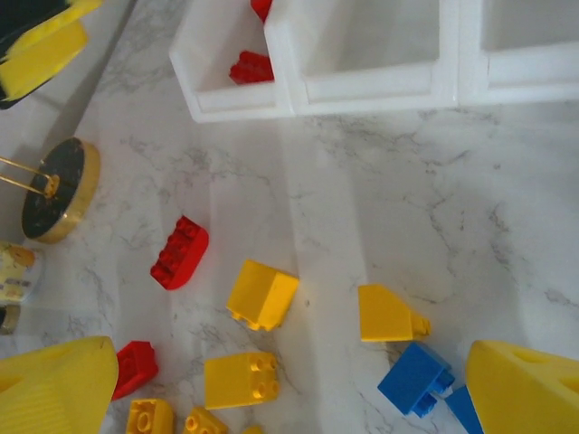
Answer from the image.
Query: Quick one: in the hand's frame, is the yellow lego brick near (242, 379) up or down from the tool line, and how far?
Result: 0.120 m down
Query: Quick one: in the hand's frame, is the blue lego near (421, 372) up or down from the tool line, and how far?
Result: 0.074 m down
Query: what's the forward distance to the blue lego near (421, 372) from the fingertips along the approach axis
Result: 0.062 m
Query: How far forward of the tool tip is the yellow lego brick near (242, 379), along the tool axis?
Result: 0.098 m
